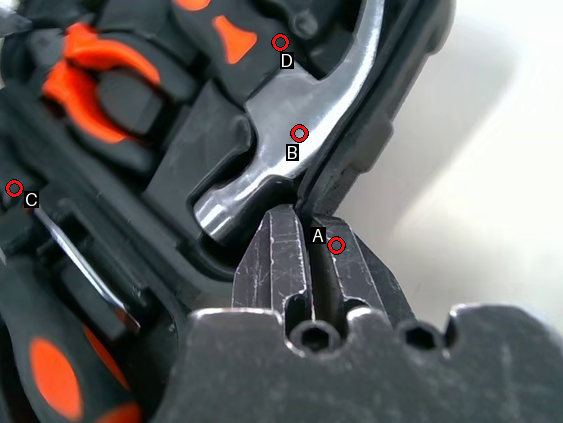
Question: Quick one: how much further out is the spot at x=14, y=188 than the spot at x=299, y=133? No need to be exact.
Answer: I'd say 3 cm.

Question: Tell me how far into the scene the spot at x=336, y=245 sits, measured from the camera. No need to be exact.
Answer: The depth is 7 cm.

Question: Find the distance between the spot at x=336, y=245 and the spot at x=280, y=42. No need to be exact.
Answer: Somewhere around 6 cm.

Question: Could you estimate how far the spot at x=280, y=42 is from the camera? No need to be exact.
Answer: It's roughly 10 cm from the lens.

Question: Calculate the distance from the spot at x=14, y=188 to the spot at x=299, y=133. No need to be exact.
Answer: 11 cm

